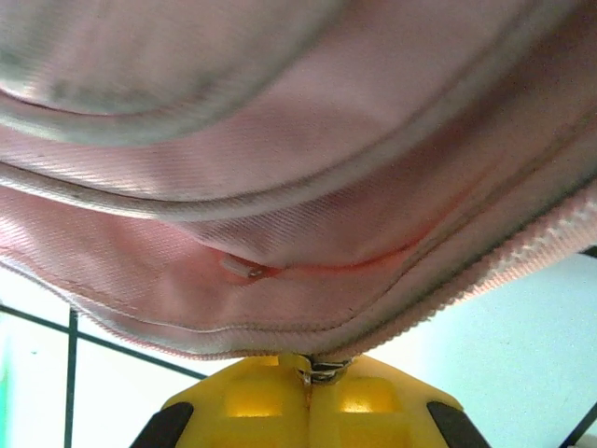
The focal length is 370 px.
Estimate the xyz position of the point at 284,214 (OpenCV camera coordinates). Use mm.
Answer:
(-4, -4, 99)

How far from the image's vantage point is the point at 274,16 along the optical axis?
88 mm

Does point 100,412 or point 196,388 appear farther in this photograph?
point 100,412

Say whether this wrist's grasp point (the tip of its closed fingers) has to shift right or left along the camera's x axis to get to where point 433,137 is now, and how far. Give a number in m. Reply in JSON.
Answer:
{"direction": "right", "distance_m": 0.032}

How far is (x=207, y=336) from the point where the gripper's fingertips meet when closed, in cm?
2.7

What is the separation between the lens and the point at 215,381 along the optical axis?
0.071 metres

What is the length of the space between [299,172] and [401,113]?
0.029 metres

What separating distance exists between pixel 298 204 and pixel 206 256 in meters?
0.032

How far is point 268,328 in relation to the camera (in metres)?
0.086

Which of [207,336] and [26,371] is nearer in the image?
[207,336]

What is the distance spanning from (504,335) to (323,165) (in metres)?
0.088

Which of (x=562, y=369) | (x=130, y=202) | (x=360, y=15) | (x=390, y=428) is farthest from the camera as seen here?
(x=562, y=369)

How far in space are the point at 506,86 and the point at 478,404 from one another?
0.114m

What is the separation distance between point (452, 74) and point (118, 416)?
19.1cm

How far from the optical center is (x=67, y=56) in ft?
0.336

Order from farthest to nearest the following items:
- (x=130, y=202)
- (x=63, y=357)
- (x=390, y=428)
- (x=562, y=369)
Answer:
(x=63, y=357) > (x=562, y=369) > (x=130, y=202) > (x=390, y=428)

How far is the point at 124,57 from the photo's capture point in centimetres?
10.0

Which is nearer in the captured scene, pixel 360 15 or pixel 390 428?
pixel 390 428

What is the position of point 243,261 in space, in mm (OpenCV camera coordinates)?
(-15, 10, 104)

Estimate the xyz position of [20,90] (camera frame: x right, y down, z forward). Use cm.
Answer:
(-8.1, -4.0, 10.7)

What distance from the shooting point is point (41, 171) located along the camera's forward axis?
0.108m

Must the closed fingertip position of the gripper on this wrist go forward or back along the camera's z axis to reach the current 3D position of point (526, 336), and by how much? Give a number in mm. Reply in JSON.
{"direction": "forward", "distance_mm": 31}

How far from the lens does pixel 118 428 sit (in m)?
0.173

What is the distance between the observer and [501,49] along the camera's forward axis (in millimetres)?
82

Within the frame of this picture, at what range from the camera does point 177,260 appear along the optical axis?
4.33 inches

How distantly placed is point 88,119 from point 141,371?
0.107m

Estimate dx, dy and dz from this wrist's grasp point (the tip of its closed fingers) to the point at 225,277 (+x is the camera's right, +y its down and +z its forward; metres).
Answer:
(-0.023, -0.020, 0.011)
